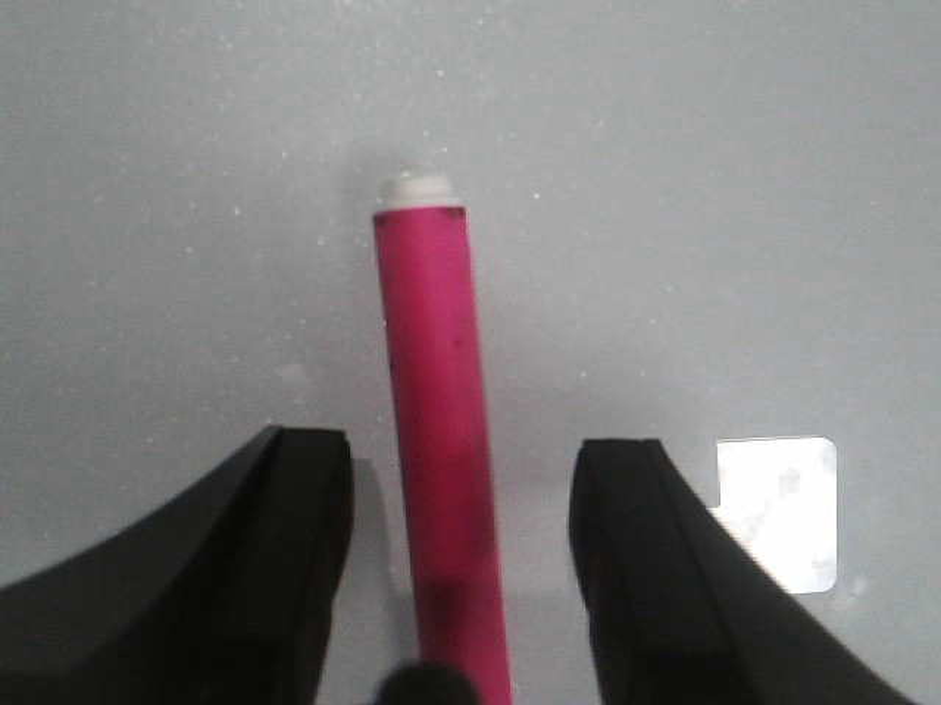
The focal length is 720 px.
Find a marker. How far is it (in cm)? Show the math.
Pixel: (427, 275)
Edge pixels: (398, 445), (488, 435)
Apparent span = sqrt((488 - 398)^2 + (445 - 435)^2) = 91 px
Actual span ≈ 1.5 cm
Distance from the camera = focal length * actual span / apparent span = 720 * 1.5 / 91 = 11.9 cm
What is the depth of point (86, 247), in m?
0.13
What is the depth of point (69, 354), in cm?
13.2
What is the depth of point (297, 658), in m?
0.07
